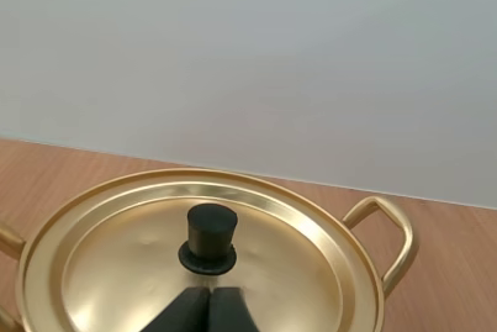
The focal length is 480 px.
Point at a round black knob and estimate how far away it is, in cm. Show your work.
Position in the image: (209, 251)
Edge pixels: (206, 274), (210, 204)
Size in the image = √((210 - 206)² + (274 - 204)²) = 70 px
Real size ≈ 3.3 cm
Depth = focal length × real size / size in the image = 480 × 3.3 / 70 = 22.6 cm
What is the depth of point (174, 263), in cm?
22.7
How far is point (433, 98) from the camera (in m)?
0.404
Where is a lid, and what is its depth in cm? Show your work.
Position in the image: (104, 265)
Edge pixels: (21, 266), (382, 290)
Size in the image = √((382 - 21)² + (290 - 266)²) = 362 px
Real size ≈ 16.1 cm
Depth = focal length × real size / size in the image = 480 × 16.1 / 362 = 21.3 cm
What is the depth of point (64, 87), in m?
0.395
